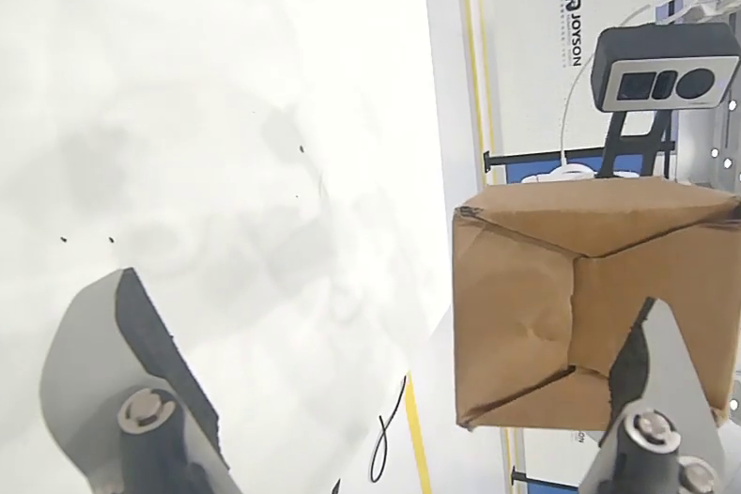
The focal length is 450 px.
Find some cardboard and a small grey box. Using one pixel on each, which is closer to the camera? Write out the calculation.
Cardboard: at (554, 268), depth ≈ 14.6 cm
Small grey box: at (684, 65), depth ≈ 21.9 cm
Depths: 14.6 < 21.9
Closer: cardboard
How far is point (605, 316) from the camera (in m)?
0.146
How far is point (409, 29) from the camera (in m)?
0.589
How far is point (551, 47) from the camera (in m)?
2.691
